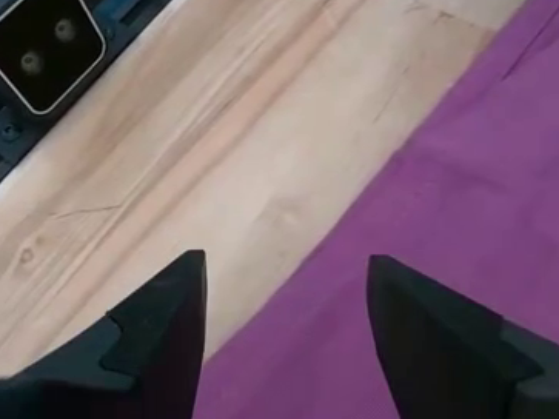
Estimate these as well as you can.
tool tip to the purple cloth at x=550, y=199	107 mm.
